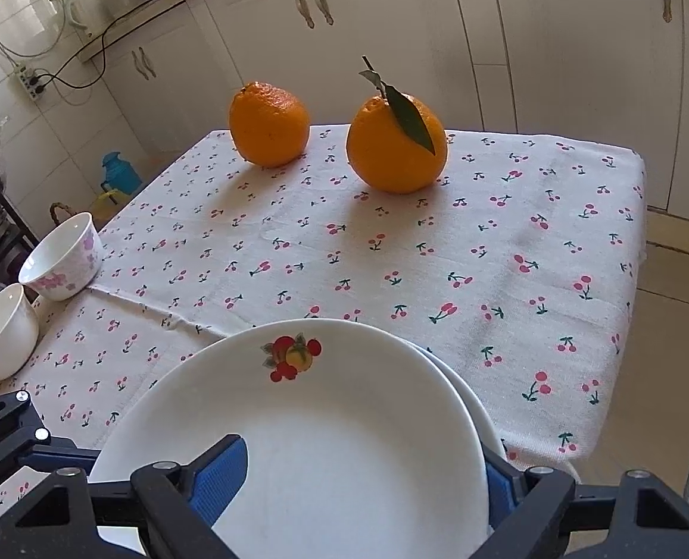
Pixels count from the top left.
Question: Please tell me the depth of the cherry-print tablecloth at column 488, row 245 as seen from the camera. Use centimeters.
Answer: 29.1

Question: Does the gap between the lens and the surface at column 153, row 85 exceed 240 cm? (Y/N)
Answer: N

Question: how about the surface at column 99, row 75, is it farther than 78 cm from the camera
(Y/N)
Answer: Y

